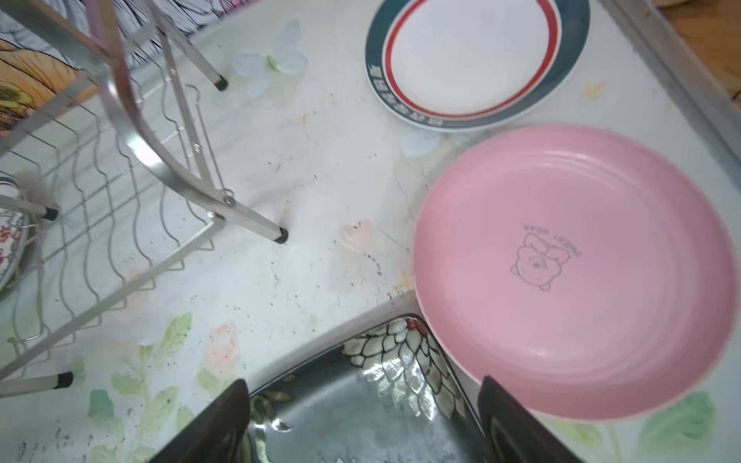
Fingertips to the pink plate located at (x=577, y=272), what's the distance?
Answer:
20.1 cm
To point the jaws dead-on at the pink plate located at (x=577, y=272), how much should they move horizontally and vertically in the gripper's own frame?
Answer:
right 16.7 cm and down 2.3 cm
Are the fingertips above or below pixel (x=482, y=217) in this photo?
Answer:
below
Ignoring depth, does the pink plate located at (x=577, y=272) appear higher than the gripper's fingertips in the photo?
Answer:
yes
